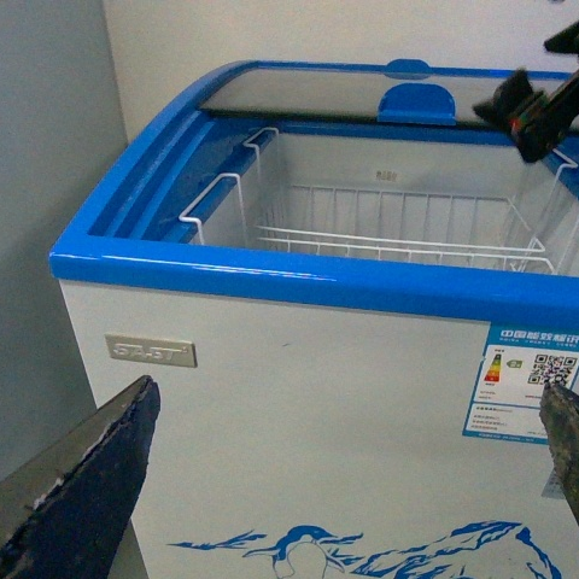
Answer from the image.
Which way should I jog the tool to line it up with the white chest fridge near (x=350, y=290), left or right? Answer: The white chest fridge near (x=350, y=290)? right.
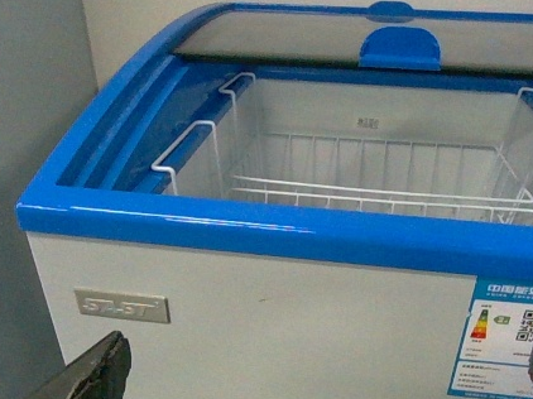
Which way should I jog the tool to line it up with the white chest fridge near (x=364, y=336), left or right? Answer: The white chest fridge near (x=364, y=336)? right.
